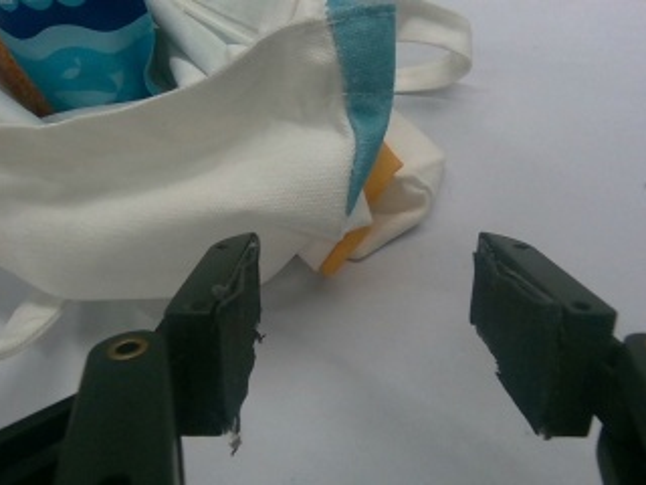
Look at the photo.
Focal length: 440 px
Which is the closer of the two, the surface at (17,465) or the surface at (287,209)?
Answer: surface at (17,465)
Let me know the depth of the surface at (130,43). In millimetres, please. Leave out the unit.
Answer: 202
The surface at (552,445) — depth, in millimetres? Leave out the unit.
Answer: 136
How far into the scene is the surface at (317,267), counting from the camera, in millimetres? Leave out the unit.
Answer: 179
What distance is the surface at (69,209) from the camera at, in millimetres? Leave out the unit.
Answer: 157
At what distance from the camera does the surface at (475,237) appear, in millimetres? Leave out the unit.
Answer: 192
